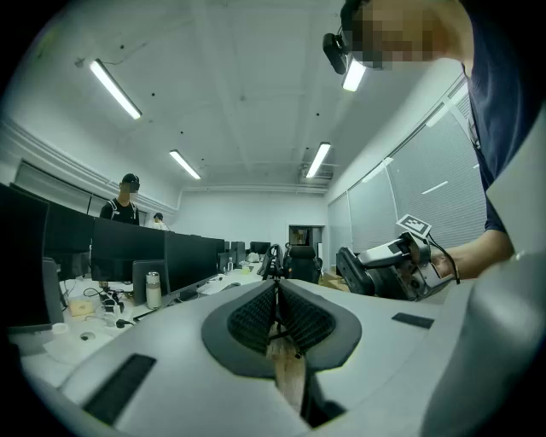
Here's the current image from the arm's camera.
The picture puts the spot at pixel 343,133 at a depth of 2.56 metres.
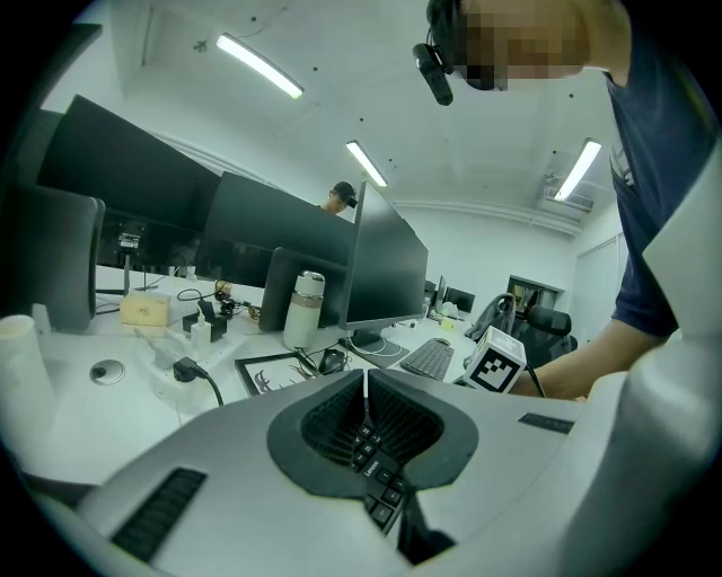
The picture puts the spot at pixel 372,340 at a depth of 0.61 metres.
